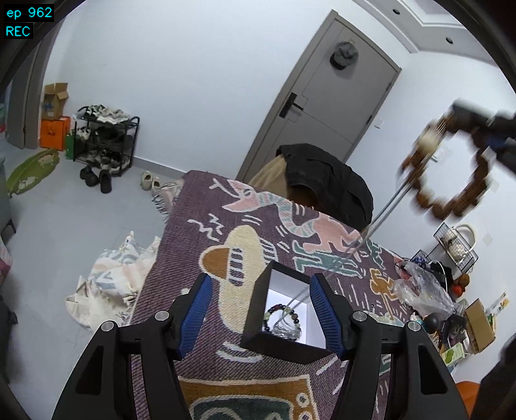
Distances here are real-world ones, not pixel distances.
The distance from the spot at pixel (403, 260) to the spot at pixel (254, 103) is 4.8 feet.
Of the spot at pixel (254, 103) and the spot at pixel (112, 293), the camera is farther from the spot at pixel (254, 103).
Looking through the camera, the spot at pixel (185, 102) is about 4.2 feet away.
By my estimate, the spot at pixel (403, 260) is 2.3 feet from the camera.
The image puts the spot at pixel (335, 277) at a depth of 1.4 feet.
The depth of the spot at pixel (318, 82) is 4.2 feet.
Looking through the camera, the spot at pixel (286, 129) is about 5.0 feet away.
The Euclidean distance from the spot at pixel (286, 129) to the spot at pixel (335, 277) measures 4.8 feet.
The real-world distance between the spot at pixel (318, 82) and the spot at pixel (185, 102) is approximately 3.6 feet.
